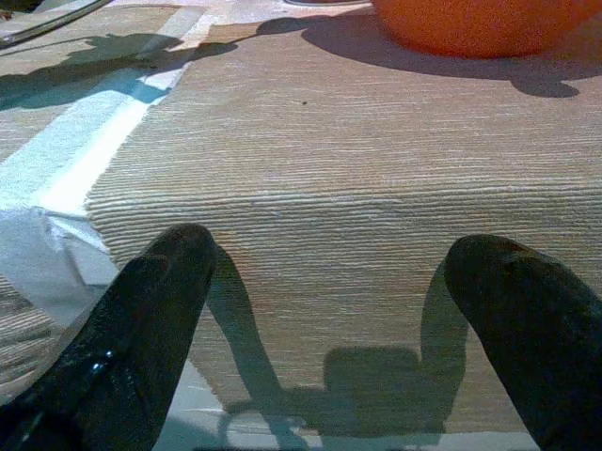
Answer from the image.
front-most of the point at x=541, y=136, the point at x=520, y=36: point at x=541, y=136
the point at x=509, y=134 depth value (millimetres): 123
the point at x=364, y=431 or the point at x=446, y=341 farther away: point at x=364, y=431
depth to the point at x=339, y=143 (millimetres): 126
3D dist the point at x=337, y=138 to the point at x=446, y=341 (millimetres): 87
